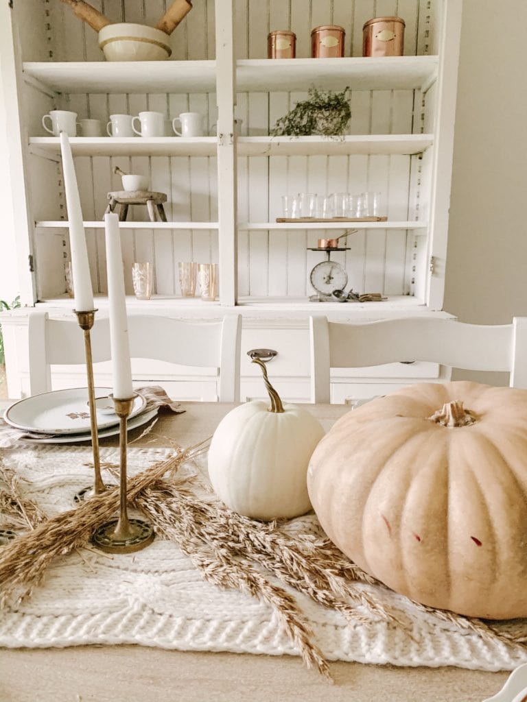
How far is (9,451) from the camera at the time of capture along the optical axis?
2.53 feet

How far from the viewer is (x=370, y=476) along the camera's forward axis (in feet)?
1.47

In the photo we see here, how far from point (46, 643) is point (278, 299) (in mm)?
1902

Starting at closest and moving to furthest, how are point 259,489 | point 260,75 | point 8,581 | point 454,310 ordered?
point 8,581 < point 259,489 < point 260,75 < point 454,310

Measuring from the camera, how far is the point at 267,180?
228 centimetres

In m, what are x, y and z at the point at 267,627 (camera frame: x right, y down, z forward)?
(0.00, 0.22, 0.41)

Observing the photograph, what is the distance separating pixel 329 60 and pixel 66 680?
1987mm

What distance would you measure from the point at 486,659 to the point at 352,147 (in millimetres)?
1958

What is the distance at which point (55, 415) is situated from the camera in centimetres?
91

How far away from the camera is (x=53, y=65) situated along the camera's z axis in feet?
6.26

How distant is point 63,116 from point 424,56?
54.0 inches

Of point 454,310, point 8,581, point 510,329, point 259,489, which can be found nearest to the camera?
point 8,581

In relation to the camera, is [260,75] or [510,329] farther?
[260,75]

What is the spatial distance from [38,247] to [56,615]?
76.2 inches

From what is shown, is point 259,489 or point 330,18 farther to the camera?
point 330,18

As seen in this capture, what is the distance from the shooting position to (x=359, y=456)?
18.3 inches

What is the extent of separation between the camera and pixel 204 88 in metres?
2.15

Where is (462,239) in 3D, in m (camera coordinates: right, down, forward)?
(0.89, -0.50, 2.29)

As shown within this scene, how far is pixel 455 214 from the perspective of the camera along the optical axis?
228 cm

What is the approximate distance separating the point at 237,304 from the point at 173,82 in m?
0.92

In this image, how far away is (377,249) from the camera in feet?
7.52

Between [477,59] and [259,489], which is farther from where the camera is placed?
[477,59]

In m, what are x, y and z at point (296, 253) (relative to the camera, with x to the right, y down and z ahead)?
(0.15, -0.44, 2.33)
